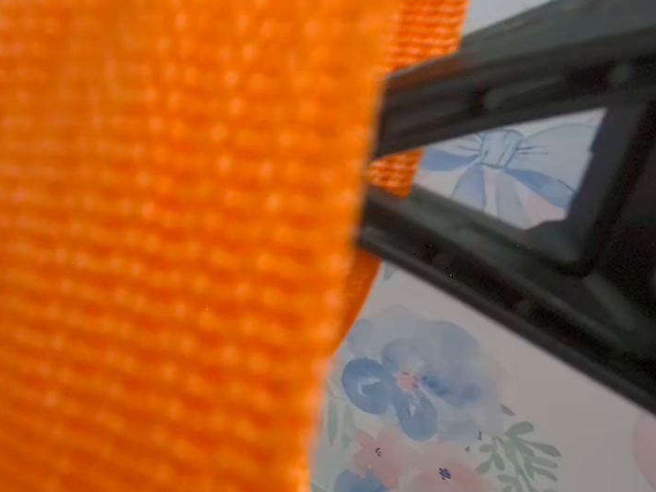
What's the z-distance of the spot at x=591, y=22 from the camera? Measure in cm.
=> 10.8 centimetres or so.
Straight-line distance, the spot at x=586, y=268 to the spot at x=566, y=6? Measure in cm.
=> Estimated: 4.2 centimetres.
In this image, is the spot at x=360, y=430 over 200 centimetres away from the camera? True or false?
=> False
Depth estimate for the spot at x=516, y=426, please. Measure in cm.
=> The camera is 66.5 centimetres from the spot at x=516, y=426.
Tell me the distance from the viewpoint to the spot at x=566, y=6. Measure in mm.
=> 116 millimetres from the camera.
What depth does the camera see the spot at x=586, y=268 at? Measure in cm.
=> Approximately 13.1 centimetres.
